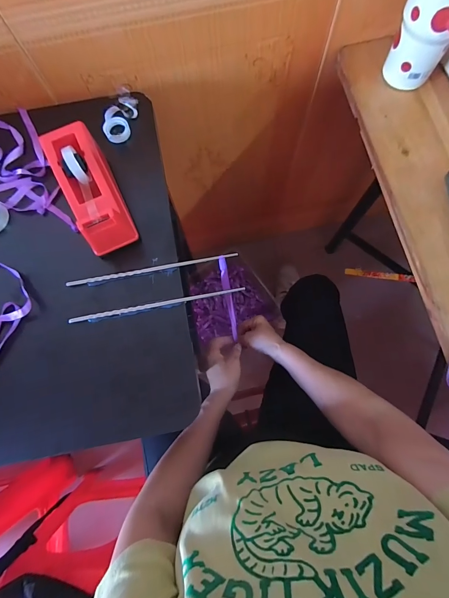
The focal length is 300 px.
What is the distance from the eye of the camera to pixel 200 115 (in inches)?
22.81

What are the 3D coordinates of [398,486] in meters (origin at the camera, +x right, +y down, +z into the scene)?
(0.160, 0.172, 0.274)

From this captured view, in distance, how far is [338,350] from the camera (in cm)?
61.8

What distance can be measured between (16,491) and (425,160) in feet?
4.168

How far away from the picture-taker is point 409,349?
760mm

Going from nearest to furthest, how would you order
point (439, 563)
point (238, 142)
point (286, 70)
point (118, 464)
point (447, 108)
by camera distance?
point (439, 563)
point (447, 108)
point (286, 70)
point (238, 142)
point (118, 464)

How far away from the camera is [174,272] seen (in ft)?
1.293

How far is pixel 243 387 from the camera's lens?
1004mm

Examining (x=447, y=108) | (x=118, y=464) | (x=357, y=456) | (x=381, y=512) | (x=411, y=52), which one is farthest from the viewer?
(x=118, y=464)

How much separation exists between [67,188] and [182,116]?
31.9 cm

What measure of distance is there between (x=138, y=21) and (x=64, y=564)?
39.02 inches

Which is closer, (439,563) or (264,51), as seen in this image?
(439,563)

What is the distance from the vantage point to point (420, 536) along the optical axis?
219 millimetres

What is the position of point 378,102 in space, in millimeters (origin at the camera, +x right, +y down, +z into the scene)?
(248, -317, 478)

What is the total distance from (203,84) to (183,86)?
0.035 meters

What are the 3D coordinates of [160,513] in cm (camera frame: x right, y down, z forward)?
(-8.0, 26.6, 37.3)

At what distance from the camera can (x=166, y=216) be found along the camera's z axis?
1.354 feet

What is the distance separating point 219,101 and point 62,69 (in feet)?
0.842

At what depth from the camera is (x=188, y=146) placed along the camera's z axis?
64.4 cm

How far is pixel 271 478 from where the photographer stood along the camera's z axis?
31.8 cm

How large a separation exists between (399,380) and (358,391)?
1.453ft

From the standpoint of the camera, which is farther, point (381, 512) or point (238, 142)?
point (238, 142)

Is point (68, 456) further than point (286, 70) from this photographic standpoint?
Yes
